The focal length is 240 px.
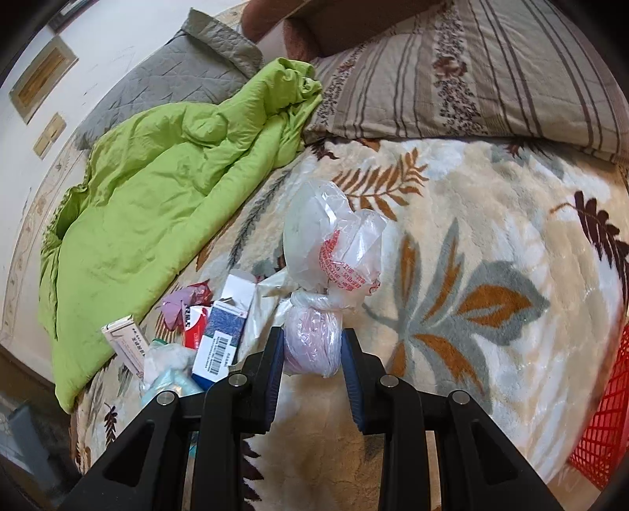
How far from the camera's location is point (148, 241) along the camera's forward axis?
1.499 ft

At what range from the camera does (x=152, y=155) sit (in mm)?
490

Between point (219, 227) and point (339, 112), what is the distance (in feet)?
1.025

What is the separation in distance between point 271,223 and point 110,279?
45.6 cm

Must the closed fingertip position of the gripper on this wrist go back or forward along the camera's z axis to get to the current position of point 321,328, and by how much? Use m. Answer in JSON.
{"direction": "back", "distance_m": 0.026}

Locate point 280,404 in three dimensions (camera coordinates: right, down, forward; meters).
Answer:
(-0.024, 0.107, 0.174)

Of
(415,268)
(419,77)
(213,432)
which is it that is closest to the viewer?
(213,432)

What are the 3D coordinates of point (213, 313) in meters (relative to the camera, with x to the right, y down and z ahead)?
(-0.092, 0.039, 0.213)

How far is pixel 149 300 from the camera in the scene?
0.424 meters

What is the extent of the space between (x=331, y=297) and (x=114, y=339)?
0.949 ft

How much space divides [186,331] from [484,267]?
11.21 inches

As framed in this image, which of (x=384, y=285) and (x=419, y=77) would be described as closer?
(x=384, y=285)

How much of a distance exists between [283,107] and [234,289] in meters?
0.410

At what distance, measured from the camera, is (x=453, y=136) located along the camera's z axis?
23.4 cm

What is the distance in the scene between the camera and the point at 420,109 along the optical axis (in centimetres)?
24.7

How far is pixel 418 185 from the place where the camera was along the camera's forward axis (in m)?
0.225

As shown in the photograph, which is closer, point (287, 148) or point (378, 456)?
point (378, 456)

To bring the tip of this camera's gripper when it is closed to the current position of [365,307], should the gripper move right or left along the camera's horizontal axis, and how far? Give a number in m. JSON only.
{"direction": "right", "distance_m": 0.042}

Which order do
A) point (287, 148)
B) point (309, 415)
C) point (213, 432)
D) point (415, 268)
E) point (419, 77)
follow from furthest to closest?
point (287, 148) > point (419, 77) > point (415, 268) > point (309, 415) > point (213, 432)

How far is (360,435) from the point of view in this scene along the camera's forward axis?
4.97 inches

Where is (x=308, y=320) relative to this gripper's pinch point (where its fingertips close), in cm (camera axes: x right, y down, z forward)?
(-0.2, -1.5, -2.4)

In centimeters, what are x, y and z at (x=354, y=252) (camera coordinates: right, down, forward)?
(1.6, -0.7, 9.0)

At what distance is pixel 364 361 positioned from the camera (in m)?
0.089

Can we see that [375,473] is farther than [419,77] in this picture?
No

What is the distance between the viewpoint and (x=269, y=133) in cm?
42.9

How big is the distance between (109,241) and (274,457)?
61.6 cm

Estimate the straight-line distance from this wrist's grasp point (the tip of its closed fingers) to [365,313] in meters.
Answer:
0.067
